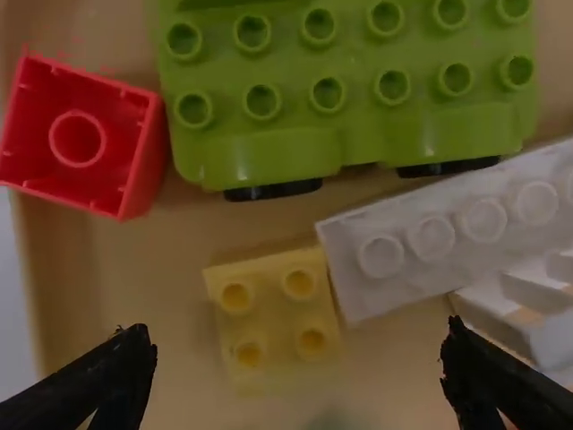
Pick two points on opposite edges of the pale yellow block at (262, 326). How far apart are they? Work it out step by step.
Real size ≈ 3.1 cm
Endpoints: (220, 335), (334, 311)
Size in the image = √((334 - 220)² + (335 - 311)²) = 116 px
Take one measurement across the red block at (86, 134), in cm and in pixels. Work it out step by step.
Real size ≈ 3.1 cm
Endpoints: (67, 204), (102, 78)
Size in the image = √((102 - 67)² + (204 - 78)²) = 131 px
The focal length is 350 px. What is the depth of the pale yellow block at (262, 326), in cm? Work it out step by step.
Distance from the camera = focal length · real size / size in the image = 350 · 3.1 / 116 = 9.4 cm
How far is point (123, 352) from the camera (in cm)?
7.9
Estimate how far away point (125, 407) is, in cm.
8.2
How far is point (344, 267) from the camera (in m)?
0.102
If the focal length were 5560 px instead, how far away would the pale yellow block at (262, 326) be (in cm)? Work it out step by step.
Distance from the camera = focal length · real size / size in the image = 5560 · 3.1 / 116 = 148.6 cm
